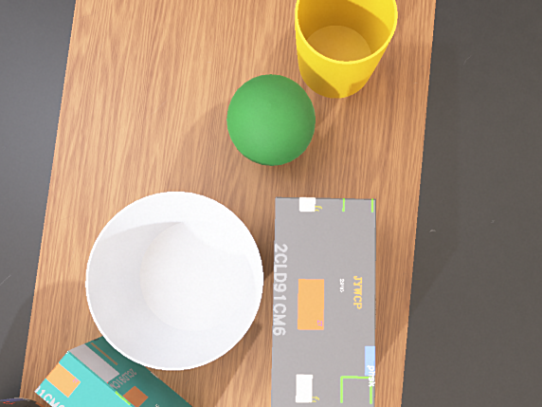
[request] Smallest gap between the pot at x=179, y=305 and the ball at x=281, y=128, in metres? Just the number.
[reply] 0.040
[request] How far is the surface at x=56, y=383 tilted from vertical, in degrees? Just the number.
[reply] 90
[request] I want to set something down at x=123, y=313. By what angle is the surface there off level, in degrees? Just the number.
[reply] 75
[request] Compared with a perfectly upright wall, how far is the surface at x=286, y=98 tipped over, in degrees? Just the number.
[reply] 66
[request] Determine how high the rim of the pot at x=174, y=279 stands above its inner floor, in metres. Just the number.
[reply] 0.052
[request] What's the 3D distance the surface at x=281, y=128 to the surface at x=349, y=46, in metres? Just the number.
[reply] 0.110
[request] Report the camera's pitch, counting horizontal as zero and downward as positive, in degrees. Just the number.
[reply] 82
